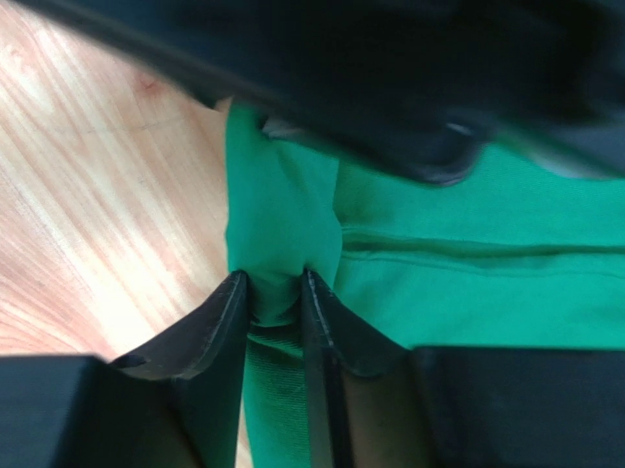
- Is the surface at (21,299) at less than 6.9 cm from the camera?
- no
